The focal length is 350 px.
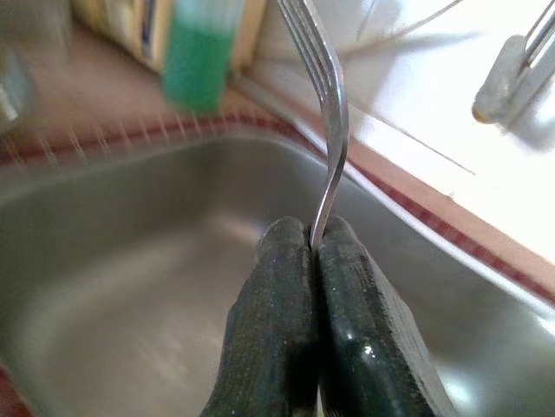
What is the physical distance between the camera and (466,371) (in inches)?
13.08

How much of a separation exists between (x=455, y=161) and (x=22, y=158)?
1.269ft

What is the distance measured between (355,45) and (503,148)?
19.1 centimetres

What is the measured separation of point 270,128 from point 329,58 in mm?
309

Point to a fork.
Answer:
(322, 95)

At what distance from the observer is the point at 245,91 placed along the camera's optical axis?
1.357 ft

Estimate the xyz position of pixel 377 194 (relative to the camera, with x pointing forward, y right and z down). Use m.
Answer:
(0.342, 0.099, -0.011)

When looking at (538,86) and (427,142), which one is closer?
(538,86)

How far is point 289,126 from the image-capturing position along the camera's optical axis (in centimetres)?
38.7

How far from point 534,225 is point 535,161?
0.216 ft

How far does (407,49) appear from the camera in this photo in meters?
0.37

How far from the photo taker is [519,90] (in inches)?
10.90

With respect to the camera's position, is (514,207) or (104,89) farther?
(514,207)

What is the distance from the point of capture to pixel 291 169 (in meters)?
0.38

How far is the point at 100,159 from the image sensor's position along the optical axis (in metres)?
0.26

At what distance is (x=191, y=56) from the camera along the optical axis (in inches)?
11.99

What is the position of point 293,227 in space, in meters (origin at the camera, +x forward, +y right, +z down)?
(0.083, 0.004, 0.005)

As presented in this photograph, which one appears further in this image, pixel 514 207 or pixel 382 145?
pixel 382 145
